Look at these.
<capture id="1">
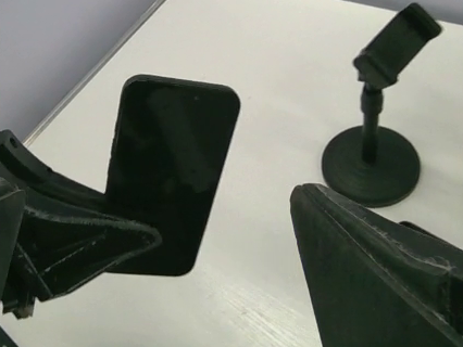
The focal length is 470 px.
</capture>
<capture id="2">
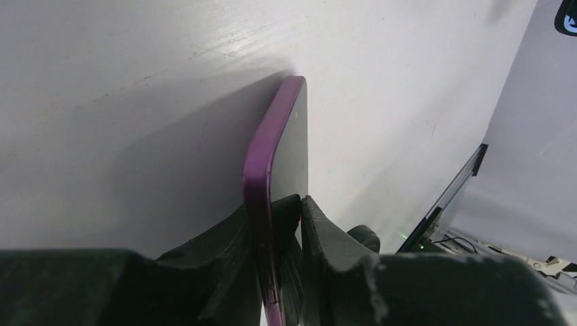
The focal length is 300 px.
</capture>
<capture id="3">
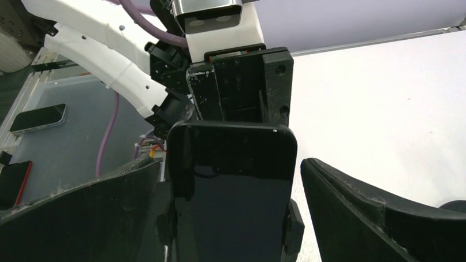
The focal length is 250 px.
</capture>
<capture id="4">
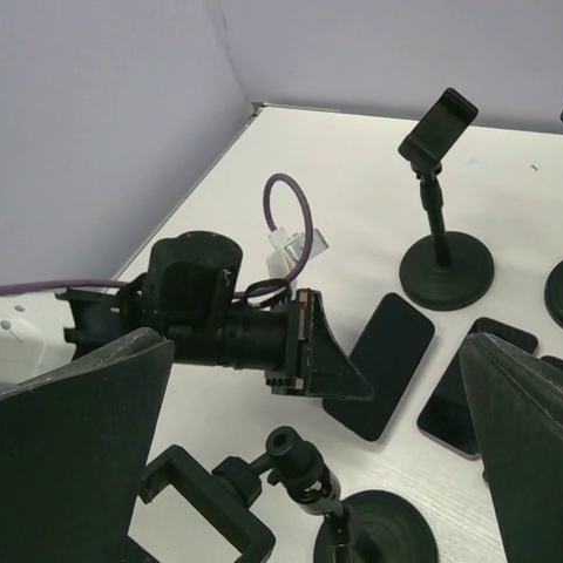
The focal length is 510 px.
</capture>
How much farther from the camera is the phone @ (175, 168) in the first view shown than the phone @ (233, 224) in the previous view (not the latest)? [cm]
15.4 centimeters.
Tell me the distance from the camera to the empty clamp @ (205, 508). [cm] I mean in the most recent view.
Around 24.8 centimeters.
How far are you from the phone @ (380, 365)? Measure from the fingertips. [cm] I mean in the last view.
Around 39.5 centimeters.
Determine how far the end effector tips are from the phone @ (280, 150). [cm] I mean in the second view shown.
Around 6.3 centimeters.
